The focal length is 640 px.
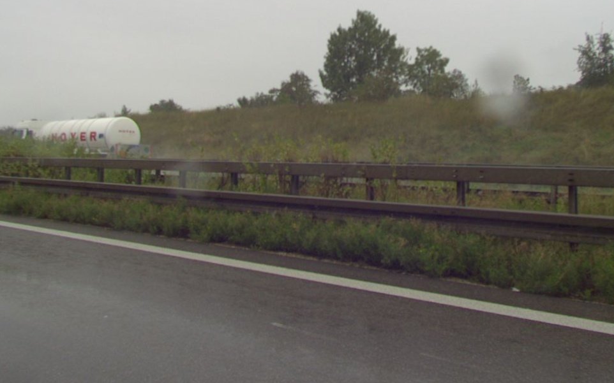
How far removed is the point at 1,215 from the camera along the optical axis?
13.9 metres

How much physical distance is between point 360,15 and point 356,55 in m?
5.28

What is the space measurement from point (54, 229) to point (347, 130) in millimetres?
32370

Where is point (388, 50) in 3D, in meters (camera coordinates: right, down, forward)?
(8.23, -13.81, 63.24)

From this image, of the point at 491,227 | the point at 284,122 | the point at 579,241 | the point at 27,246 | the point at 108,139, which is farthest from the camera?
the point at 284,122

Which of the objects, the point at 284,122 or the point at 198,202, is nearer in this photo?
the point at 198,202

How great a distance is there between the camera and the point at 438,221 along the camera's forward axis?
24.5 ft

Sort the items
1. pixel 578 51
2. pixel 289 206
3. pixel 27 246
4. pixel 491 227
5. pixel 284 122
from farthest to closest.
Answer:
pixel 578 51, pixel 284 122, pixel 27 246, pixel 289 206, pixel 491 227

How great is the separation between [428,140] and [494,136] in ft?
12.7

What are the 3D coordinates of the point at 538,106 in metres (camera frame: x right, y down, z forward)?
(13.71, -4.89, 37.44)

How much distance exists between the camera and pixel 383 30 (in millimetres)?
63286

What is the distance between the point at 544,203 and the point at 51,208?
9.54 meters

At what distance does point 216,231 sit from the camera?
9.51 m

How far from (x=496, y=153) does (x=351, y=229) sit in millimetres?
26828

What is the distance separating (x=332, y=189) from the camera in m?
10.3

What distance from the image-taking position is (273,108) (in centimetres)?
5679

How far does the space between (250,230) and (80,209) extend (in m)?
4.59

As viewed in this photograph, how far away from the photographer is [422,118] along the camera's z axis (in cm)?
4125

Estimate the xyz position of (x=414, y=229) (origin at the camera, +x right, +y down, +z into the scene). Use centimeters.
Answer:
(125, 42, 748)

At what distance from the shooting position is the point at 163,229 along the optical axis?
34.7 ft

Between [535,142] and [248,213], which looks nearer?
[248,213]

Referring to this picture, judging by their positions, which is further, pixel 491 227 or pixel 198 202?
pixel 198 202

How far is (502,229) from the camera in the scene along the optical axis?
694 cm
